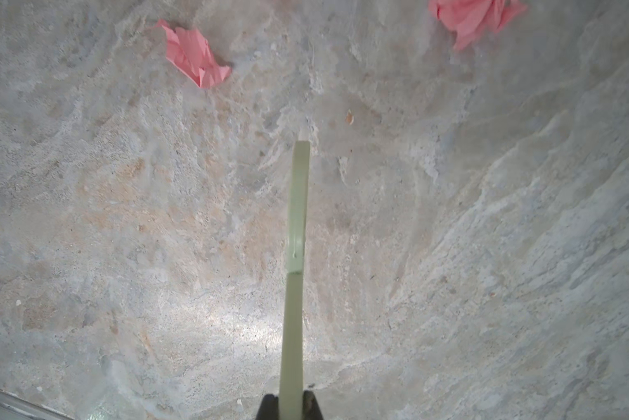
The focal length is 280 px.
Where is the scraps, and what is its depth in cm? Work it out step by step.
Location: (195, 57)
Endpoints: (174, 65), (205, 38)
Size in the image = sqrt((205 - 174)^2 + (65 - 38)^2) = 41 px
True size ≈ 3.9 cm
Depth = focal length * true size / size in the image = 280 * 3.9 / 41 = 26.6 cm
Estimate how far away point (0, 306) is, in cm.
36.0
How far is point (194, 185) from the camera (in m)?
0.291
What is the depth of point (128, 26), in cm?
27.9
